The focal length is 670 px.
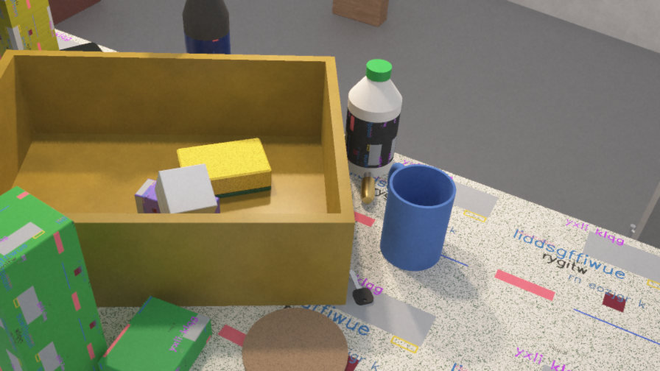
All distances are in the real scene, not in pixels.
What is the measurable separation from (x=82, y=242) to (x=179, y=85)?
0.29 metres

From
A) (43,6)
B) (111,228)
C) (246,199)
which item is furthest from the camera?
(43,6)

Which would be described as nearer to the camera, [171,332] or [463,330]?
[171,332]

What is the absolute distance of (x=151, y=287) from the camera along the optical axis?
66.8cm

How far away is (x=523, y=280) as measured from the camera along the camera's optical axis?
29.30 inches

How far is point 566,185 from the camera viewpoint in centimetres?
215.2

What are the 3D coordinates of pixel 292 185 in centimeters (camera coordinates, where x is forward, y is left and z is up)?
(83.8, 4.7, 0.0)

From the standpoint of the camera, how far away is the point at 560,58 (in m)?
2.77

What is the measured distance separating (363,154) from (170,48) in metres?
1.99

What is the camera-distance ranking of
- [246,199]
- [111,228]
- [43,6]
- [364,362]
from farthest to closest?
1. [43,6]
2. [246,199]
3. [364,362]
4. [111,228]

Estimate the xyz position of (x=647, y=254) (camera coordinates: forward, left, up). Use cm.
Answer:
(78.6, -37.1, -8.0)

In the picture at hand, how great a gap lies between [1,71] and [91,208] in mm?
190

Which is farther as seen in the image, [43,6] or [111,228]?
[43,6]

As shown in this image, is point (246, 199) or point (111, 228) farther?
point (246, 199)

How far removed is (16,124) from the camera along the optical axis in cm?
81.9

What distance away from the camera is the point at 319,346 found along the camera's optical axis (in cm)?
65.8

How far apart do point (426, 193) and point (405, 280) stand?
0.10m

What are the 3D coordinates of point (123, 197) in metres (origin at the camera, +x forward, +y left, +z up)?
(0.803, 0.246, -0.014)

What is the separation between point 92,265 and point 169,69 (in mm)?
294

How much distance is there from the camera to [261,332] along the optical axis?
666 millimetres

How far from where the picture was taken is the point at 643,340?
2.268 ft

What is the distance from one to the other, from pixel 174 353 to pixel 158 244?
10.1 cm

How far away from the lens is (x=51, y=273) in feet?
1.69
